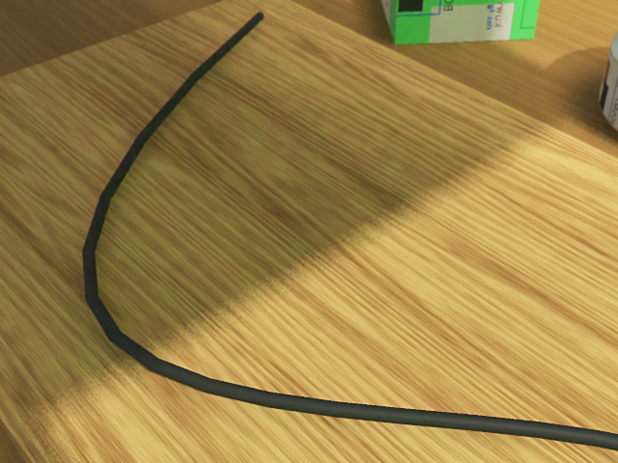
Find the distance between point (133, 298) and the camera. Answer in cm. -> roughly 28.0cm
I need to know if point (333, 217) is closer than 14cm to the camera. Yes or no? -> no
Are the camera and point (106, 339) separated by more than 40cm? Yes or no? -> no
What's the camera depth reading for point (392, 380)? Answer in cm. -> roughly 25.1cm
